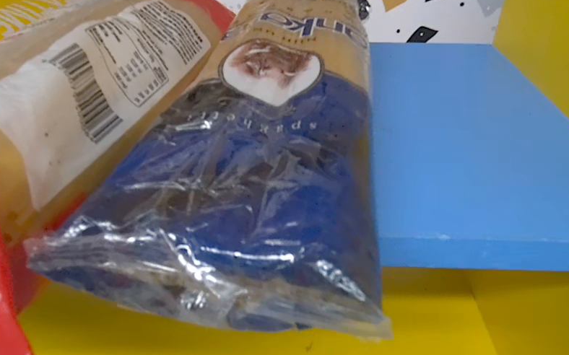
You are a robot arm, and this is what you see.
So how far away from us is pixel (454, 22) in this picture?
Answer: 18.3 in
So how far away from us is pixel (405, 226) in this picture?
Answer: 6.4 in
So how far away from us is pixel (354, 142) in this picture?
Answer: 5.9 in
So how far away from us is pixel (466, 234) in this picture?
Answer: 6.3 in
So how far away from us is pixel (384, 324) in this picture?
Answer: 4.0 in
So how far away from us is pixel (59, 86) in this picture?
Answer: 5.3 in
